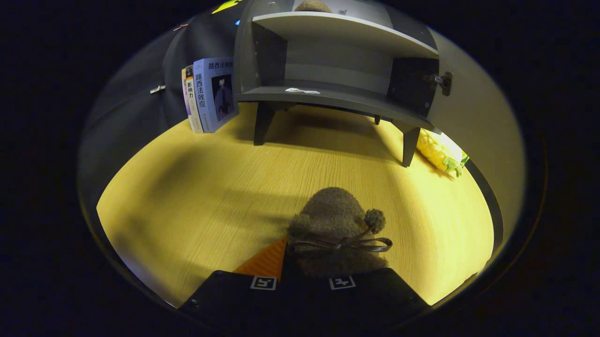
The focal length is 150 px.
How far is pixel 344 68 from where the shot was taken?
1.201 feet

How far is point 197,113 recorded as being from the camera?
0.300m

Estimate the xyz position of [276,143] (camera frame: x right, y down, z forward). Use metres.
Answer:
(-0.059, -0.075, 0.318)

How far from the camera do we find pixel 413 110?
25.0 centimetres

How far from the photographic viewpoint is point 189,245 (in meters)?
0.135

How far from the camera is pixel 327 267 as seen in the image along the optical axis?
8.8cm

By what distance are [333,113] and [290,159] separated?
35.3 centimetres

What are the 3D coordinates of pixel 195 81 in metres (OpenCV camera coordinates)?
(-0.268, -0.264, 0.231)

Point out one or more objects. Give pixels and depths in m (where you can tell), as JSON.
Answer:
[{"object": "brown fuzzy shoe", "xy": [335, 220]}, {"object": "small white scrap", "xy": [298, 90], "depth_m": 0.224}, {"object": "yellow pineapple toy", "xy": [440, 152]}, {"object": "grey shoe cabinet", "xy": [328, 96], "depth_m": 0.207}, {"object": "wooden table", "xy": [197, 196], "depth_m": 0.195}]

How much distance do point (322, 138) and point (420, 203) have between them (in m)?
0.266

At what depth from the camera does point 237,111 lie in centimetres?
44.4

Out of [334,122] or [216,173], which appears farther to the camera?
[334,122]

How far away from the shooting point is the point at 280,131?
364 mm

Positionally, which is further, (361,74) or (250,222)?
(361,74)

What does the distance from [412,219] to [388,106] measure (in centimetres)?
22.2

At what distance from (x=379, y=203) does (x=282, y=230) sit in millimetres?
152

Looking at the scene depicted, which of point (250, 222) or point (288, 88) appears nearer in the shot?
point (250, 222)

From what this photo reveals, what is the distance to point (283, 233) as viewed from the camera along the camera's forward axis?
6.73 inches
